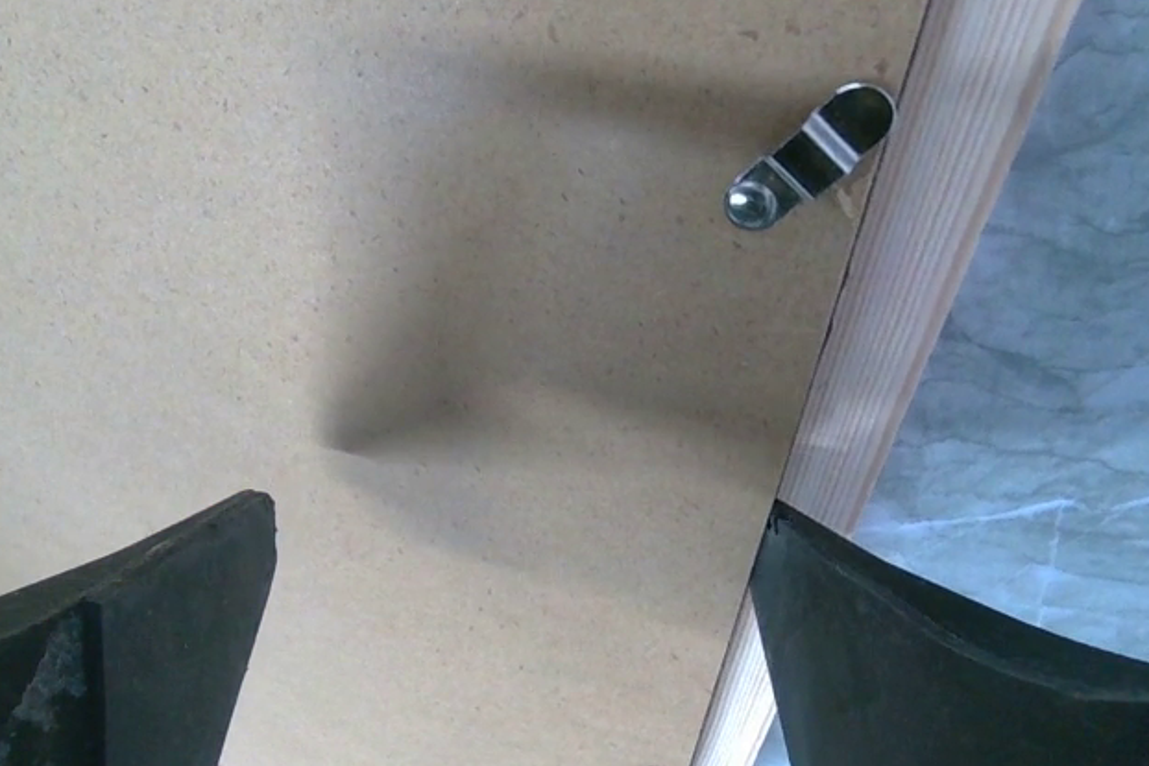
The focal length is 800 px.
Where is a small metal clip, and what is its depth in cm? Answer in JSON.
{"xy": [786, 179], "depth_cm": 11.6}
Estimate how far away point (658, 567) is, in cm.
17.6
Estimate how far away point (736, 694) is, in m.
0.200
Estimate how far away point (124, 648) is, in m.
0.095
